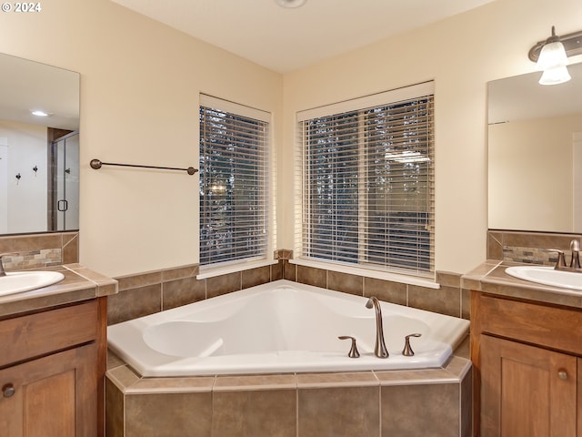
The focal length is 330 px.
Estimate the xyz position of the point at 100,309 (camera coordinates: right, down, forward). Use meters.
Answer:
(-0.83, 0.39, 1.42)

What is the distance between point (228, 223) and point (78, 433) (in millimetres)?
1584

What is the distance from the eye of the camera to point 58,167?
1710 mm

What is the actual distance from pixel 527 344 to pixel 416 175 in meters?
1.21

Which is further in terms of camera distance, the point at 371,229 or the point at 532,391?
the point at 371,229

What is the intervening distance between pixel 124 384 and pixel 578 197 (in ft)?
7.63

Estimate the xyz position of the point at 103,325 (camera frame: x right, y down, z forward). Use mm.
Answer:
(-818, 466, 1430)

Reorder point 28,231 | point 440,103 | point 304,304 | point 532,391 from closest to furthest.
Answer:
point 532,391
point 28,231
point 440,103
point 304,304

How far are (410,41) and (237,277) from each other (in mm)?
2112

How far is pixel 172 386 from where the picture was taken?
1.29m

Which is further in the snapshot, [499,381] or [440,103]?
[440,103]

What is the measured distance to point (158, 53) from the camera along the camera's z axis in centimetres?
211

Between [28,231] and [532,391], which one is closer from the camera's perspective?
[532,391]

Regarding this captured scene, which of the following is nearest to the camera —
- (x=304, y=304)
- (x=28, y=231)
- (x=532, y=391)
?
(x=532, y=391)

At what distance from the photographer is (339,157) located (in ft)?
8.87

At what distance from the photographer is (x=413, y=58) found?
2.21m

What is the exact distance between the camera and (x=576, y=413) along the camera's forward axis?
1.29 metres

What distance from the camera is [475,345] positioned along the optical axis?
152 centimetres

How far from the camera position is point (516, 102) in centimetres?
185

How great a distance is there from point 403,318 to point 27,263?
210cm

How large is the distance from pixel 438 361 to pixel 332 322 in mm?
963

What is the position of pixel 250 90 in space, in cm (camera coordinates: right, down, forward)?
(-33, -105, 270)

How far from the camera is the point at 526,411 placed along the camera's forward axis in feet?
4.58
